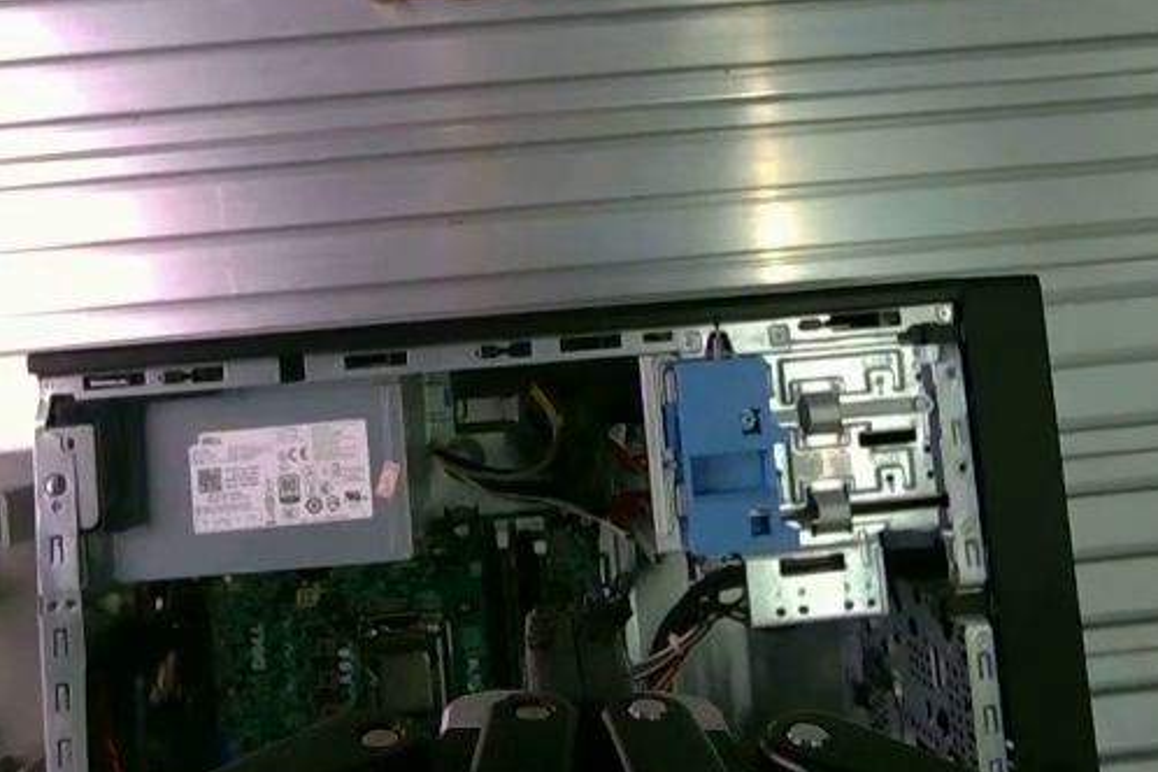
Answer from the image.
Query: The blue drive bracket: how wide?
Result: 4.2 centimeters
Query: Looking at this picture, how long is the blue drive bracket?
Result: 8.2 centimeters
